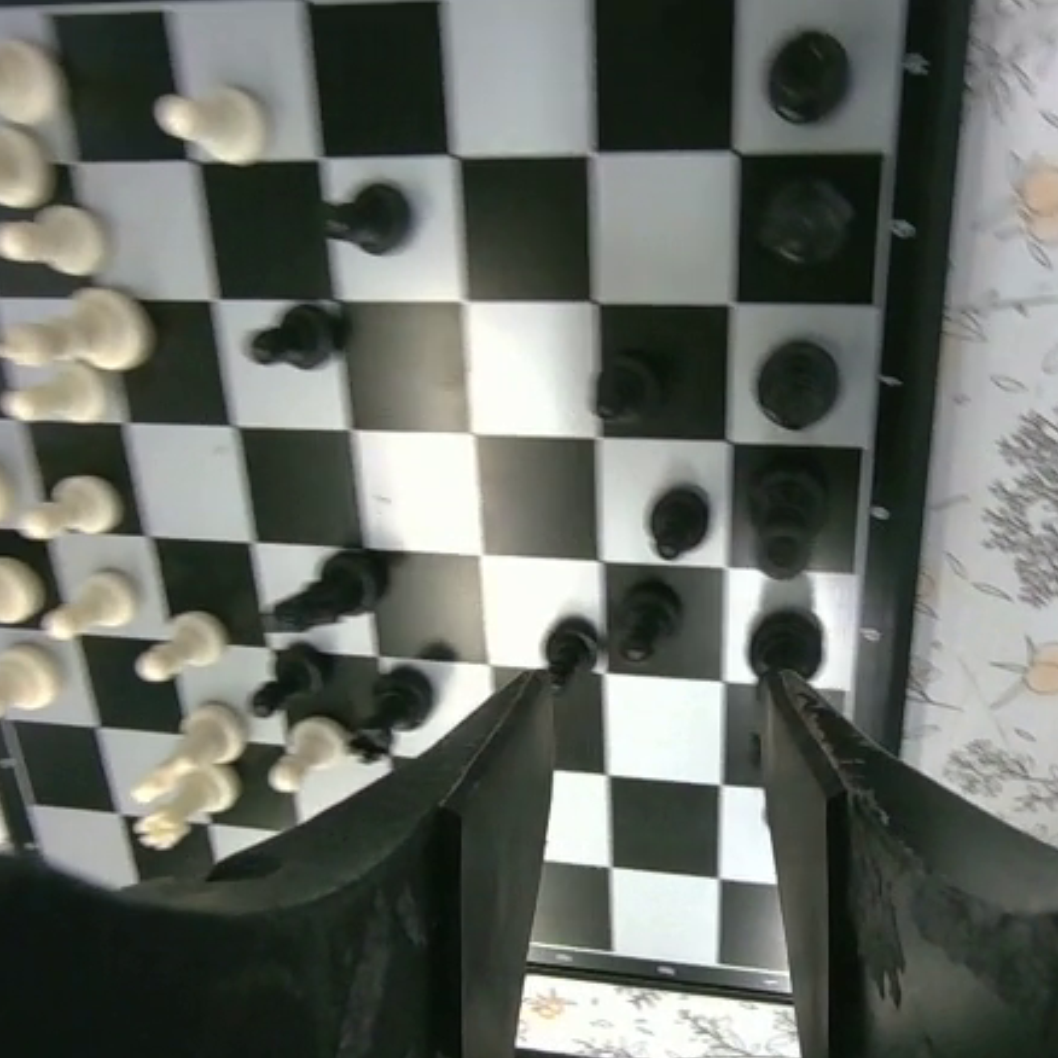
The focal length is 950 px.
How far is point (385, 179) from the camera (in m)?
0.21
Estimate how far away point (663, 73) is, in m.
0.20
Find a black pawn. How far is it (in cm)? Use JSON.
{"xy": [375, 216], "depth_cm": 20.8}
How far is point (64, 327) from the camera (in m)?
0.22
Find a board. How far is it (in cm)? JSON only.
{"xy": [585, 143], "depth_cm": 20.6}
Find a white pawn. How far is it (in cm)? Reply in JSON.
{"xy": [225, 119], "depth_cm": 20.5}
